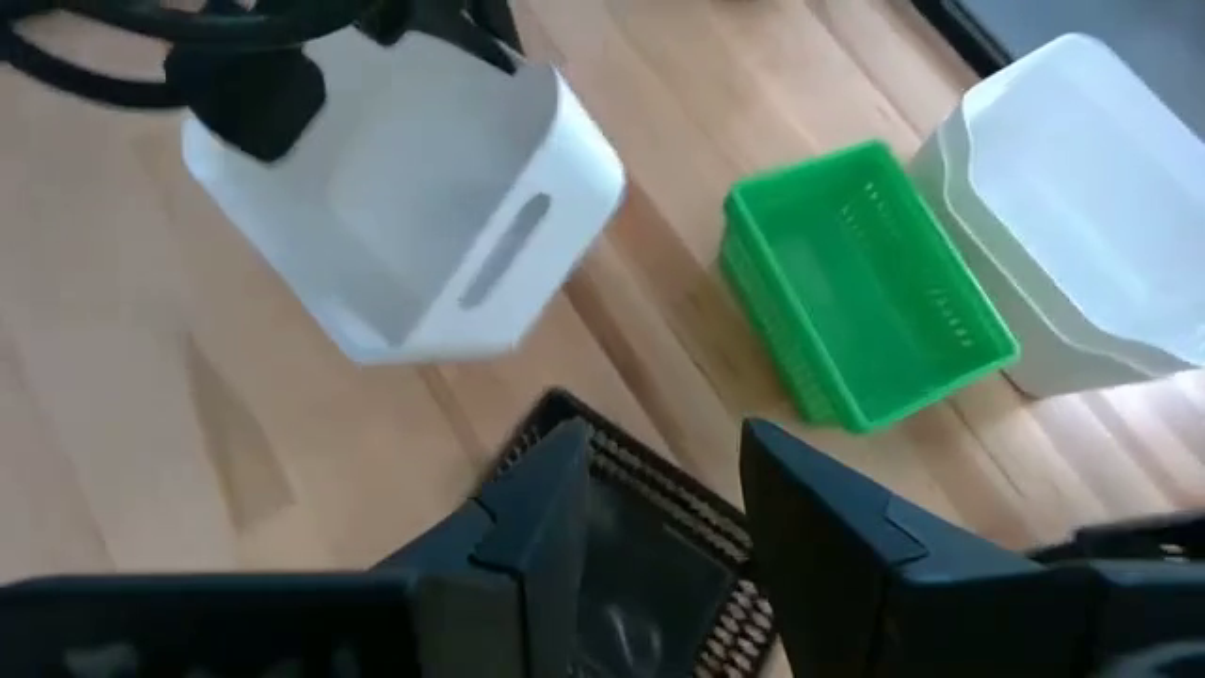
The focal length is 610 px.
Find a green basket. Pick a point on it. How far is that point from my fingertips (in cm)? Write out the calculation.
Where the fingertips would meet: at (668, 446), depth: about 10.9 cm
Green basket: at (868, 307), depth: about 40.4 cm
Ahead = object depth - fingertip depth = 40.4 - 10.9 = 29.5 cm
Right of the fingertips: about 16.2 cm
Down from the fingertips: about -4.1 cm
Distance = sqrt(ahead^2 + right^2 + down^2) = sqrt(29.5^2 + 16.2^2 + (-4.1)^2) = 33.9 cm
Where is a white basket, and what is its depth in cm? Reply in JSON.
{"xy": [383, 247], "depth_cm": 27.3}
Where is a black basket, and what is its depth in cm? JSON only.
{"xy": [674, 618], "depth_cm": 32.5}
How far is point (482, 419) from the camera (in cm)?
34.4
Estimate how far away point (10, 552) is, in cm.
28.5
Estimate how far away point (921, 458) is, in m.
0.38
